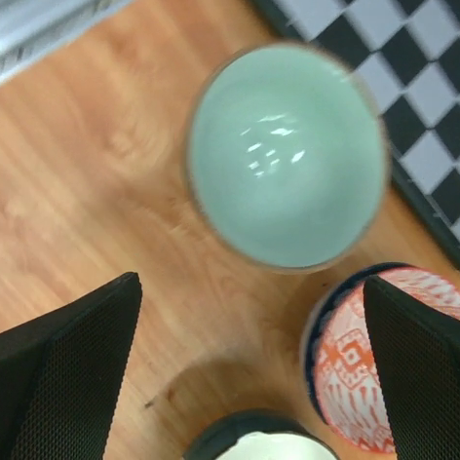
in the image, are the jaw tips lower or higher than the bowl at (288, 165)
lower
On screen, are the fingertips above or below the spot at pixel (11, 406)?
above
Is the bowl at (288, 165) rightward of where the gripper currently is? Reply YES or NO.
YES
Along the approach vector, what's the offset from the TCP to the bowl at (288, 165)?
around 4.5 inches
